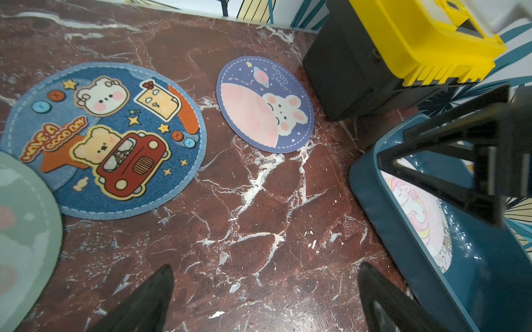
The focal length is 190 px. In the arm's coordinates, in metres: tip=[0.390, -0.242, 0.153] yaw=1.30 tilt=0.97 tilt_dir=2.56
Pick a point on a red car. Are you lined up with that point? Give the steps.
Red car: at (128, 167)
Where the gripper would land if lowered straight down: (216, 263)
Offset right in the image ≈ -0.103 m
Offset up in the image ≈ 0.089 m
Image right, in the arm's axes = (cos(yaw), sin(yaw)) = (cos(1.30), sin(1.30)) = (0.267, 0.964)
Image up, in the arm's axes = (-sin(yaw), cos(yaw)) = (-0.964, 0.267)
Move = offset right × image right + offset up × image up = -0.103 × (0.267, 0.964) + 0.089 × (-0.964, 0.267) = (-0.113, -0.076) m
New position = tip + move = (0.390, -0.242) + (-0.113, -0.076) = (0.277, -0.318) m
Length of the move = √((-0.113)² + (-0.076)²) = 0.136 m
Lined up (within 0.02 m)? 0.136 ≥ 0.02, so no
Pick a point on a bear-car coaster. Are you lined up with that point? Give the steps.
Bear-car coaster: at (106, 130)
Where the gripper would land if lowered straight down: (216, 263)
Offset right in the image ≈ -0.134 m
Offset up in the image ≈ 0.126 m
Image right, in the arm's axes = (cos(yaw), sin(yaw)) = (cos(1.30), sin(1.30)) = (0.267, 0.964)
Image up, in the arm's axes = (-sin(yaw), cos(yaw)) = (-0.964, 0.267)
Move = offset right × image right + offset up × image up = -0.134 × (0.267, 0.964) + 0.126 × (-0.964, 0.267) = (-0.157, -0.096) m
New position = tip + move = (0.390, -0.242) + (-0.157, -0.096) = (0.233, -0.338) m
Length of the move = √((-0.157)² + (-0.096)²) = 0.184 m
Lined up (within 0.02 m)? 0.184 ≥ 0.02, so no
